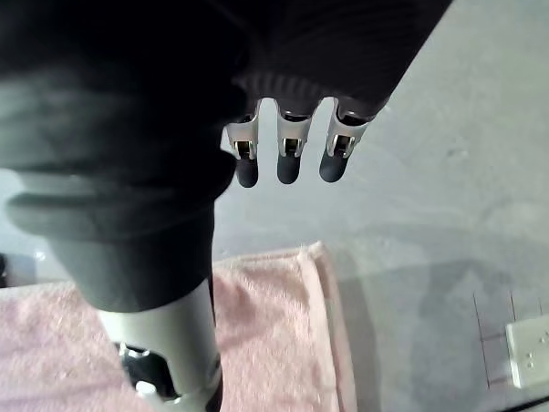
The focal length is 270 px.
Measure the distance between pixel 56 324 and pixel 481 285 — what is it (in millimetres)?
518

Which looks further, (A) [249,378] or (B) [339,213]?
(B) [339,213]

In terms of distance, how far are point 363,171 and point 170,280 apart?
1.147ft

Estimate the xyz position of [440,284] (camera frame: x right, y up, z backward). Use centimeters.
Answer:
(21.9, -10.5, -36.5)

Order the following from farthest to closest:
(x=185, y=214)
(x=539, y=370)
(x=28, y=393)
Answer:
(x=539, y=370)
(x=28, y=393)
(x=185, y=214)

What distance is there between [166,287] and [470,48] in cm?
57.5

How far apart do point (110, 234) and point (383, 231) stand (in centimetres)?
35.8

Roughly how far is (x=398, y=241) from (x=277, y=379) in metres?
0.226

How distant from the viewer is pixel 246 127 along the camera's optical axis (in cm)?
14.5

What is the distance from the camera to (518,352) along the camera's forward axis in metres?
0.364

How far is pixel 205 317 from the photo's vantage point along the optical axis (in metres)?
0.078

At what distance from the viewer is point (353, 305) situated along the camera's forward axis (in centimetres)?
34.0

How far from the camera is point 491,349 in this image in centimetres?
35.9

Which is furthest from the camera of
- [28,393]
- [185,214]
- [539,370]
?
[539,370]

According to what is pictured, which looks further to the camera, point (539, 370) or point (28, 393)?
point (539, 370)

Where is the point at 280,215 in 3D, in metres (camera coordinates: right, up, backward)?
(0.006, -0.013, -0.347)

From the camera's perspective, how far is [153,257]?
0.061 m

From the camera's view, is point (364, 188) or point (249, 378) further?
point (364, 188)

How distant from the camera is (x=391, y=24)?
0.233ft

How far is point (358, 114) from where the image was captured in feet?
0.366

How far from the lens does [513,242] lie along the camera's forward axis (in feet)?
1.296

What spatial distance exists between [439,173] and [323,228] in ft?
0.624

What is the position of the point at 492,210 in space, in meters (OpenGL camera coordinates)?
(0.311, -0.006, -0.400)
